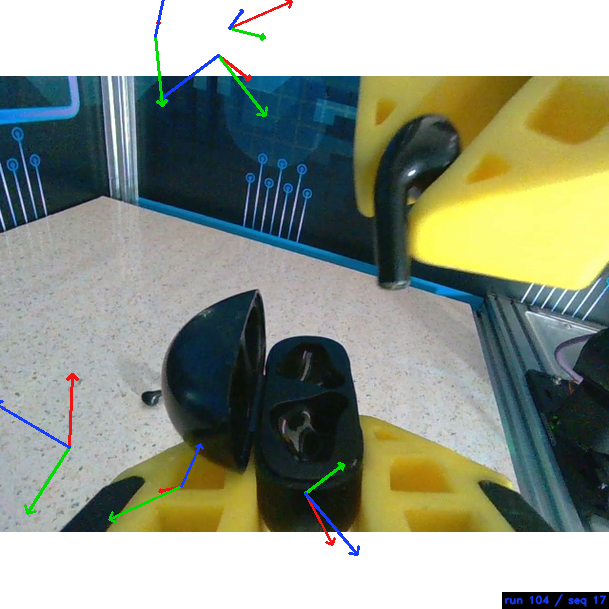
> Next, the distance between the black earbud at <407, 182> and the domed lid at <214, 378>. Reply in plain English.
The black earbud at <407, 182> and the domed lid at <214, 378> sit about 1.8 in from each other.
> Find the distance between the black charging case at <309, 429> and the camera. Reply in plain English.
Looking through the camera, the black charging case at <309, 429> is about 2.9 in away.
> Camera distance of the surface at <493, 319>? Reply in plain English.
In this image, the depth of the surface at <493, 319> is roughly 24.2 in.
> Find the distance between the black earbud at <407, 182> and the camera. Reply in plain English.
Relative to the camera, the black earbud at <407, 182> sits at a depth of 2.5 in.
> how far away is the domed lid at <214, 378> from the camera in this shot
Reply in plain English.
The scene depth at the domed lid at <214, 378> is 2.4 in.
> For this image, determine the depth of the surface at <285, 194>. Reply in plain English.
Looking through the camera, the surface at <285, 194> is about 26.7 in away.
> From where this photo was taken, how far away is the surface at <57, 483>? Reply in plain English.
The camera sees the surface at <57, 483> at a depth of 10.5 in.
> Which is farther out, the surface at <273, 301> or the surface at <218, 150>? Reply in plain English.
Ranking the surface at <273, 301> and the surface at <218, 150> by depth, the farther comes out as the surface at <218, 150>.
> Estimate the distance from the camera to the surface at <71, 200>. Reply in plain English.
In this image, the depth of the surface at <71, 200> is roughly 25.1 in.
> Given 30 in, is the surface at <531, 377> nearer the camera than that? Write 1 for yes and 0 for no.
1
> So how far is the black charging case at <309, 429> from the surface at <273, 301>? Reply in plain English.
The black charging case at <309, 429> and the surface at <273, 301> sit about 17.6 in from each other.
